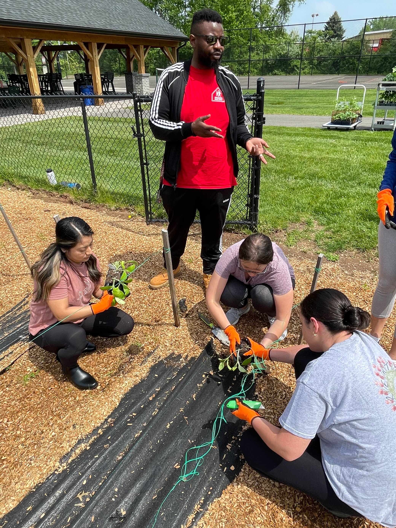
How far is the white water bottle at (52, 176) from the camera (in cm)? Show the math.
Opposite edges: (48, 168), (53, 185)
Actual span ≈ 26.8 cm
Apparent span = √((53 − 48)² + (185 − 168)²) = 18 px
Focal length ≈ 360 px
Distance = focal length × actual span / apparent span = 360 × 26.8 / 18 = 536.0 cm
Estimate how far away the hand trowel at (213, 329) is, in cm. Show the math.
Opposite edges: (198, 312), (229, 344)
Actual span ≈ 31.0 cm
Apparent span = √((229 − 198)² + (344 − 312)²) = 45 px
Distance = focal length × actual span / apparent span = 360 × 31.0 / 45 = 248.0 cm
